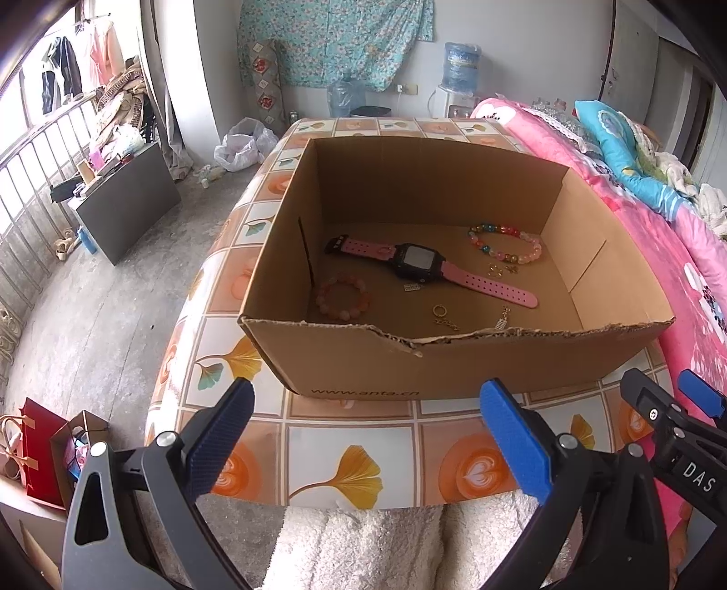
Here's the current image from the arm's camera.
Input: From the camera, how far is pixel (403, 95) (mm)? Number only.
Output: 1618
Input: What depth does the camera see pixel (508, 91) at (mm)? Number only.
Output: 1452
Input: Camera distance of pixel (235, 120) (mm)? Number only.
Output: 1420
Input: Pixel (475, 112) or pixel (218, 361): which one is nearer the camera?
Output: pixel (218, 361)
